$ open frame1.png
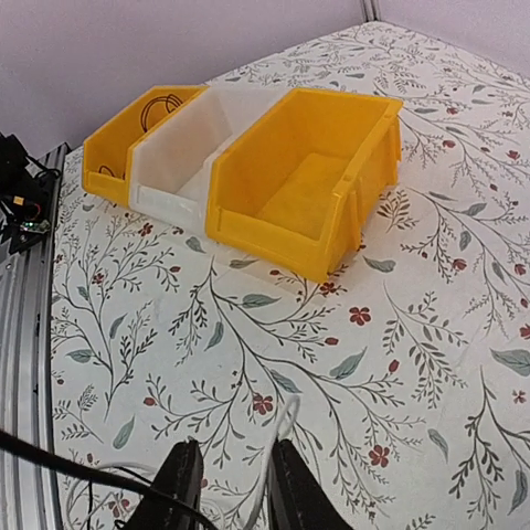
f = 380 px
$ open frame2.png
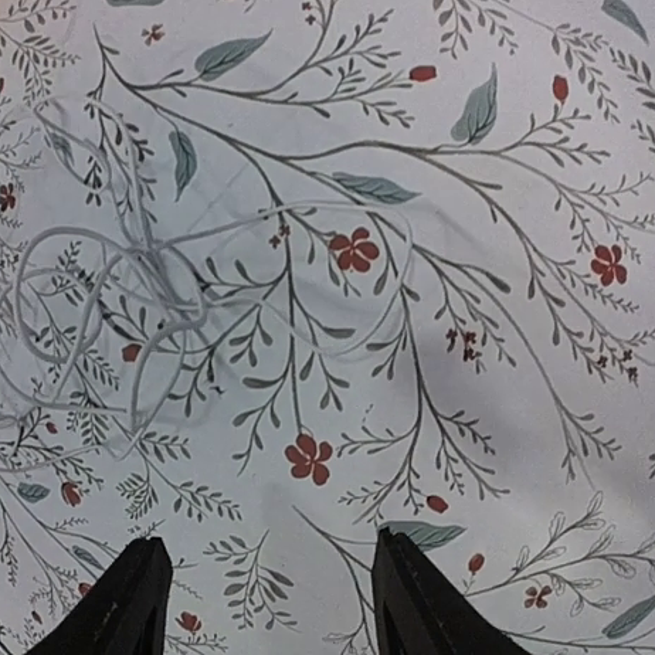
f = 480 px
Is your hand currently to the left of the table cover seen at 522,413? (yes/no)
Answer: yes
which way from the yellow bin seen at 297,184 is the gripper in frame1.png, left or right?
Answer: left
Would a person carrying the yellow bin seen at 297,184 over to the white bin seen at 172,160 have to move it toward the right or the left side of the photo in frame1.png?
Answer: left
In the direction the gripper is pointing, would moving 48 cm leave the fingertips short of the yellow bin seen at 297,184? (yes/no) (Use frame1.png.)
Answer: no
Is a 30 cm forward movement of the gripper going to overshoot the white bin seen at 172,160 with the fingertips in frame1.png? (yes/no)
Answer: no
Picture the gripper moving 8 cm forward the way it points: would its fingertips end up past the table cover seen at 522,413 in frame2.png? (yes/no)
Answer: yes
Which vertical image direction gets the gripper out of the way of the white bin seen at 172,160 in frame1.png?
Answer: down
